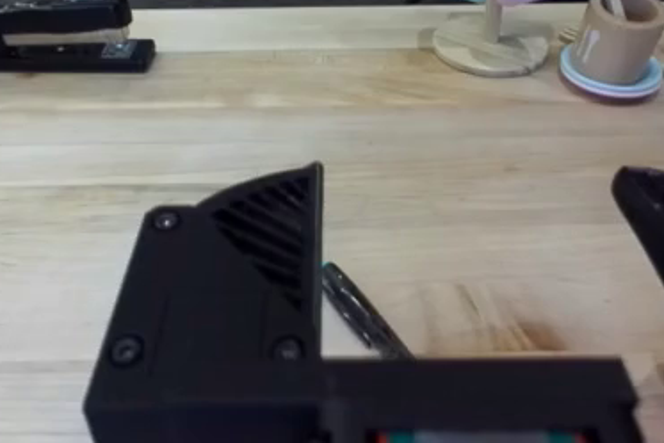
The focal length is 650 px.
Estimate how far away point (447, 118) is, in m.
0.503
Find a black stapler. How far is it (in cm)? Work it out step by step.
Pixel: (57, 34)
Edge pixels: (47, 0), (47, 72)
Apparent size = 72 − 0 = 72 px
True size ≈ 6.0 cm
Distance from the camera = focal length × true size ÷ apparent size = 650 × 6.0 ÷ 72 = 54.2 cm
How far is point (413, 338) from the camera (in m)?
0.342
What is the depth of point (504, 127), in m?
0.494
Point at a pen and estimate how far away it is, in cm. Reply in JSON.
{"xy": [351, 303], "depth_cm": 35.3}
